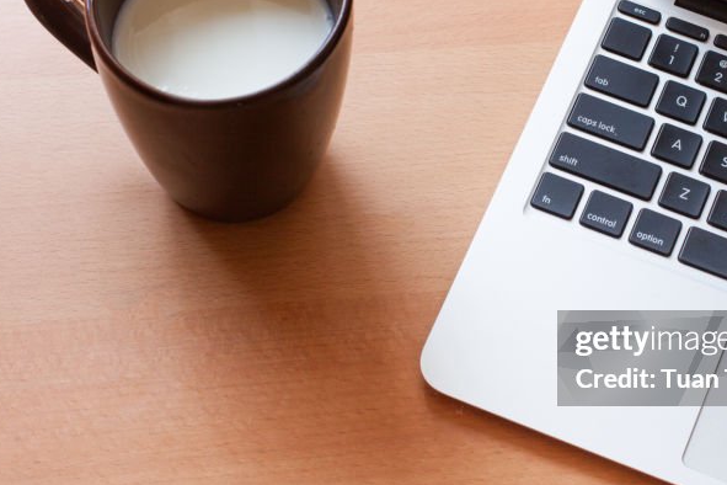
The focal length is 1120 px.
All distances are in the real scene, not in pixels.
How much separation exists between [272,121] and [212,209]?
0.10 metres

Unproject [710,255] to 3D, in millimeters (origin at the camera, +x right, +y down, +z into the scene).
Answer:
(165, 6, 523)

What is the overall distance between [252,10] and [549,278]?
0.19 meters

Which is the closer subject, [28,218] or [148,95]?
[148,95]

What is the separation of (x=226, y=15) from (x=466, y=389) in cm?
20

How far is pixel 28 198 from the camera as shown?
1.88ft

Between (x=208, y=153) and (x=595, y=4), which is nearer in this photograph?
(x=208, y=153)

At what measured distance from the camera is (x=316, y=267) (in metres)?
0.55

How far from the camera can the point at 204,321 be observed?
0.54 metres

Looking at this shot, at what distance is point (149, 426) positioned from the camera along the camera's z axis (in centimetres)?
53

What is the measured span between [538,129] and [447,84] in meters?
0.06

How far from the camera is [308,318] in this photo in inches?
21.4

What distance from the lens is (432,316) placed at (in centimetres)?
54

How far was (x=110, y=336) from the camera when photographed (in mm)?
546

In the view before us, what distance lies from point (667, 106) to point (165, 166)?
245 mm

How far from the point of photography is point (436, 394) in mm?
527

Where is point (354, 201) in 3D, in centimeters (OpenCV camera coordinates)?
(0, -2, 57)

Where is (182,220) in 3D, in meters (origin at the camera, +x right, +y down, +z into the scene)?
(-0.09, -0.01, 0.57)

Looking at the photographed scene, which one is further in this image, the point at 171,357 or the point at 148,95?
the point at 171,357

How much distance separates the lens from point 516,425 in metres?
0.52

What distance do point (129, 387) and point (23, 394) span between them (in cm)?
5
